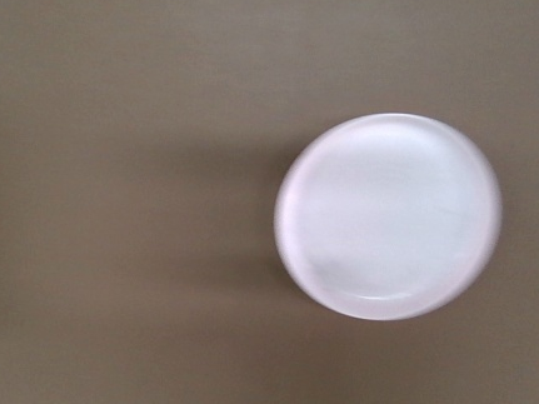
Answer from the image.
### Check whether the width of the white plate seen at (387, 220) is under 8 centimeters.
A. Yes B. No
B

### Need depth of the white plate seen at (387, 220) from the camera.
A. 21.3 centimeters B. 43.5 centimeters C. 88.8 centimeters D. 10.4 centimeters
B

